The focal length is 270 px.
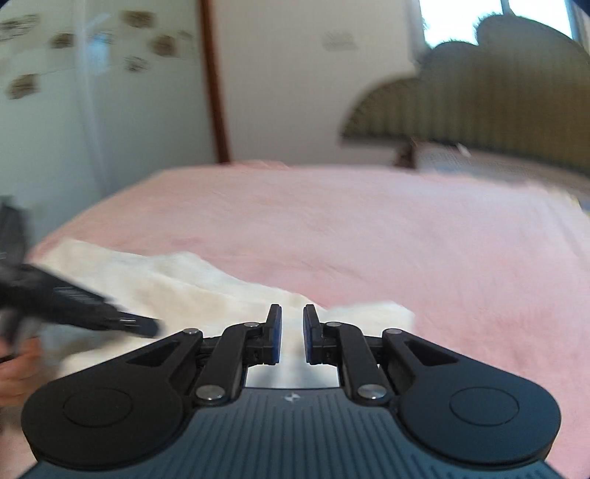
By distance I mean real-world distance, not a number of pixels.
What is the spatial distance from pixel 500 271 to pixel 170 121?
1512 millimetres

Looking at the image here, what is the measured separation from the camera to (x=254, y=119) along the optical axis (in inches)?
60.34

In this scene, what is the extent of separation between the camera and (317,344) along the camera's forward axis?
3.58 inches

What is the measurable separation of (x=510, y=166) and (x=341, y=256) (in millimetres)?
1060

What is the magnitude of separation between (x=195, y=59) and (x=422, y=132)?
1349 millimetres

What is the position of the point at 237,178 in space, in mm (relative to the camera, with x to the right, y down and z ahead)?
(-145, -174, 673)

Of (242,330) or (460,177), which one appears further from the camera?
(460,177)

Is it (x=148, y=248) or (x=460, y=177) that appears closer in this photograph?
(x=148, y=248)

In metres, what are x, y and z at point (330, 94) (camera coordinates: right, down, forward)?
(0.192, -0.809, 1.290)

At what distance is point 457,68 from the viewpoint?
3.034 feet

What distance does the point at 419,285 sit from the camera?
28.1 centimetres

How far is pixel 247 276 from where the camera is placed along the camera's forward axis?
1.092 ft

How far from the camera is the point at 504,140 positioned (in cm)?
98.3

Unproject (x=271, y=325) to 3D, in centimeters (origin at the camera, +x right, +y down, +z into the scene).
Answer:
(-0.9, 3.1, 10.4)

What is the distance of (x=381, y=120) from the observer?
123.4 cm

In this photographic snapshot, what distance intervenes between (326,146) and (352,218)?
3.719 feet

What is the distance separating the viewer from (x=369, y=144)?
1342 millimetres

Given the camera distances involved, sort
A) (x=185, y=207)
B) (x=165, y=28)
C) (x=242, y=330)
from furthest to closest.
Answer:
(x=165, y=28) > (x=185, y=207) > (x=242, y=330)

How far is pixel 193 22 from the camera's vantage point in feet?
3.777

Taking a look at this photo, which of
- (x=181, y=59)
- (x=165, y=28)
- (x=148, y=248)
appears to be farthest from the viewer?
(x=181, y=59)

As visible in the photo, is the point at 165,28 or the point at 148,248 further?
the point at 165,28

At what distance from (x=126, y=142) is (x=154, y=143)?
0.177m

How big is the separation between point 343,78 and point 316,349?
147.4cm
